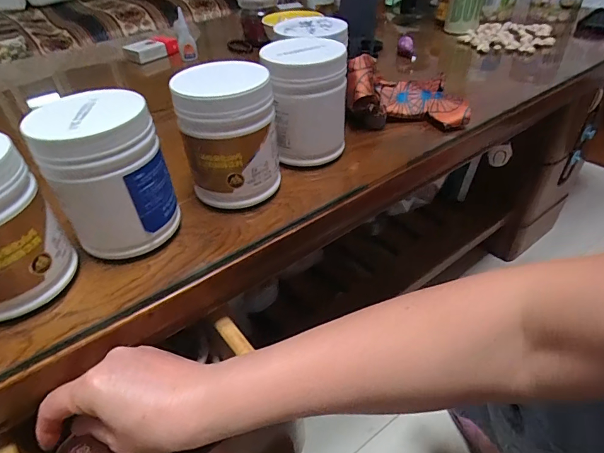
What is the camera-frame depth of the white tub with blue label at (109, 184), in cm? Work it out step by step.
Edges: (74, 93), (139, 255)
True size across the view: about 14.4 cm
Apparent size = sqrt((139 - 74)^2 + (255 - 93)^2) = 175 px
Focal length: about 390 px
Distance = focal length * true size / apparent size = 390 * 14.4 / 175 = 32.1 cm
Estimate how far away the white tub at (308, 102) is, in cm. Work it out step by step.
Edges: (303, 37), (303, 167)
True size across the view: about 14.2 cm
Apparent size = 167 - 37 = 130 px
Distance = focal length * true size / apparent size = 390 * 14.2 / 130 = 42.6 cm
